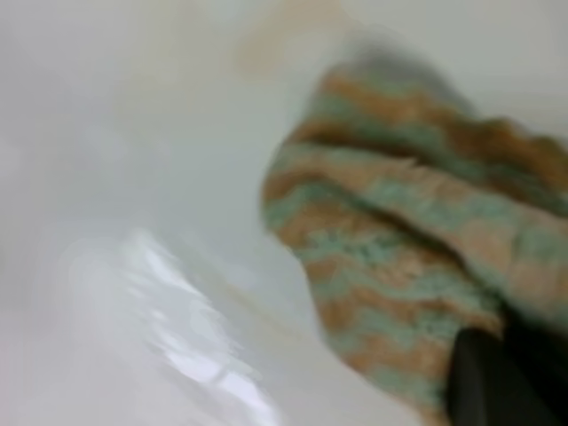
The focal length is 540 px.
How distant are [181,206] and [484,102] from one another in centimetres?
9.7

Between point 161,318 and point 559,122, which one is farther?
point 161,318

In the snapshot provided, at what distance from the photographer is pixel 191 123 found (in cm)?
17.4

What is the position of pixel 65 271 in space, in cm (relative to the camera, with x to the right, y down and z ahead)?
(-7.9, 1.6, 20.6)

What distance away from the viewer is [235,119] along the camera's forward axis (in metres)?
0.167

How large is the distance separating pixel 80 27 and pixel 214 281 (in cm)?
9.8

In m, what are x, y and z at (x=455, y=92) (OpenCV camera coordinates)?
(0.047, -0.035, 0.142)

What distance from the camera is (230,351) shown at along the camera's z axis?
18.2cm

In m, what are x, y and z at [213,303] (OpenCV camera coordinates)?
(-0.021, 0.025, 0.182)

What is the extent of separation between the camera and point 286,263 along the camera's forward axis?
0.169m

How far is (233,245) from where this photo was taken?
0.175 metres

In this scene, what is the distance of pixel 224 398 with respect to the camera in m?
0.186

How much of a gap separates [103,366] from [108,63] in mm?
110

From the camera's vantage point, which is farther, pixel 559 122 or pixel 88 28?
pixel 88 28

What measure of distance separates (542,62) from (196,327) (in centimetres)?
13.0

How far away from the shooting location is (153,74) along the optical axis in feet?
0.579

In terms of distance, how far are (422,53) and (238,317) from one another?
9.8cm

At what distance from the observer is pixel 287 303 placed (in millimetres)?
171

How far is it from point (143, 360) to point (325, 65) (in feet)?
0.397

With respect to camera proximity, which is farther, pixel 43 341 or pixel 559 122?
pixel 43 341

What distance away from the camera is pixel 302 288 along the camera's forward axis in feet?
0.552
